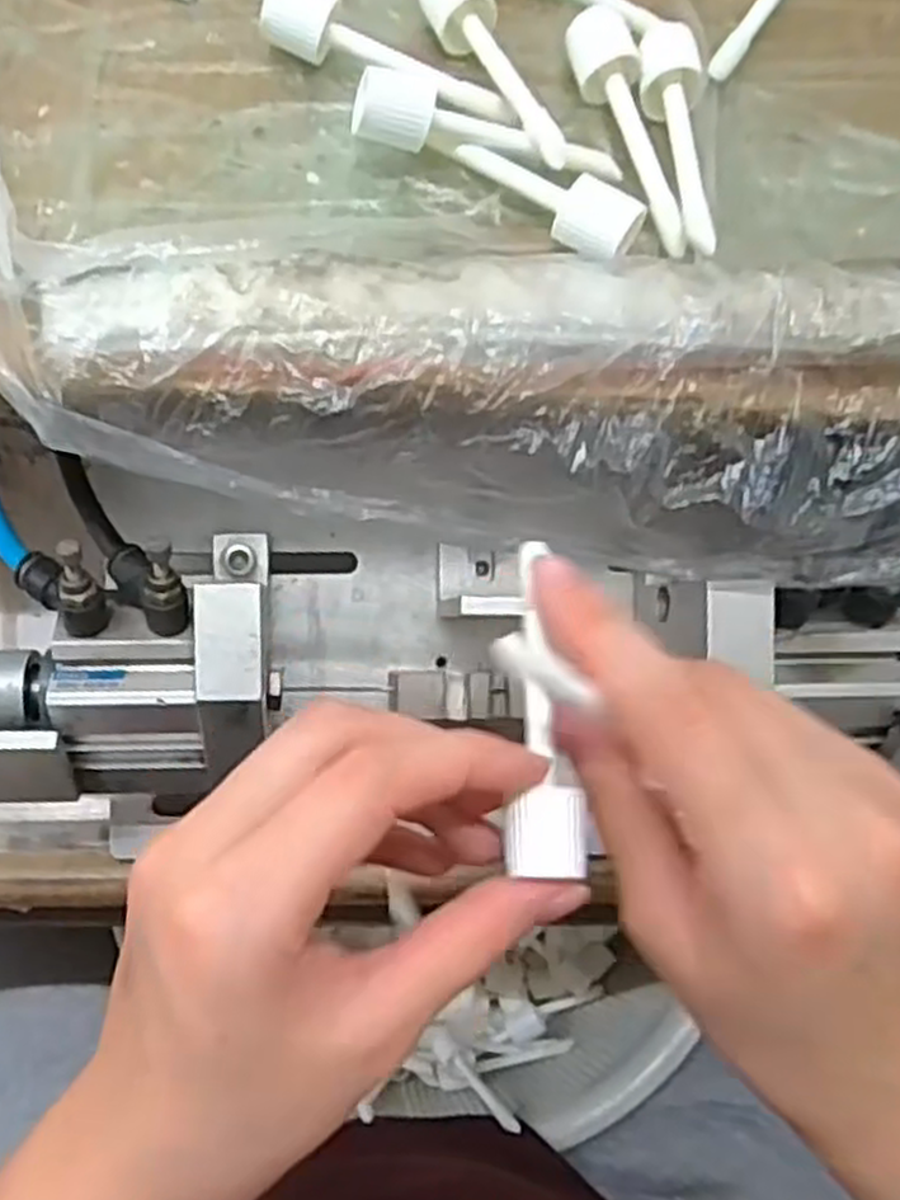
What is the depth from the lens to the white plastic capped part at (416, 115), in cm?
28.0
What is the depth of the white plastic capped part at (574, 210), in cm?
27.6
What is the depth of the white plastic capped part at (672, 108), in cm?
28.8
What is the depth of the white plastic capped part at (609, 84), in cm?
28.8
